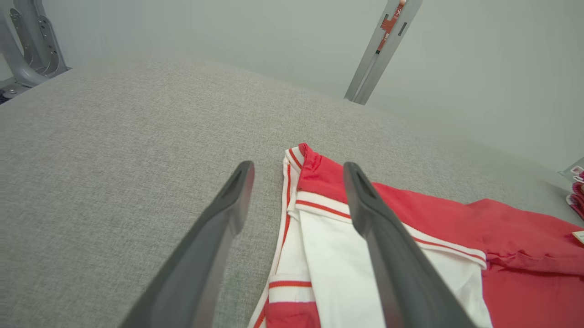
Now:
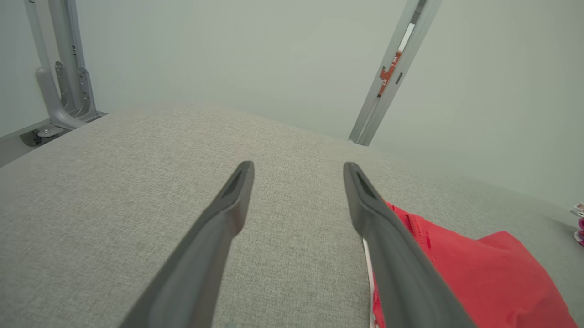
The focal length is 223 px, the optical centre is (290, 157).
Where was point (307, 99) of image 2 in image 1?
[301, 53]
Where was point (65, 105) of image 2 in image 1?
[29, 61]
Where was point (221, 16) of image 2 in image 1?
out of view
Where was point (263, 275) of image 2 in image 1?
[256, 249]
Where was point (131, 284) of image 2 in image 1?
[106, 265]
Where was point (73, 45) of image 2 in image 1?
out of view
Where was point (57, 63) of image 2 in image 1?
[12, 11]
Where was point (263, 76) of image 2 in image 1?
[250, 24]
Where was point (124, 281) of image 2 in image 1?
[98, 262]
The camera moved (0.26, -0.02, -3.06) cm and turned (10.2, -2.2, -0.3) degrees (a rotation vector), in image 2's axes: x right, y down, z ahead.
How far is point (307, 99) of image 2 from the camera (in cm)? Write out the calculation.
Match in image 1: (301, 53)
Lens distortion: small
Corrected for the turn = (301, 53) rotated by (-10.2, 2.2, 0.3) degrees = (309, 98)
Disparity in x = 309 − 307 = 2 px, too small to triangulate
Depth ≈ 73.2 cm
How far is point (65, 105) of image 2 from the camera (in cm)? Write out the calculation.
Match in image 1: (29, 61)
Lens distortion: too large to triangulate
Depth ≈ 75.6 cm
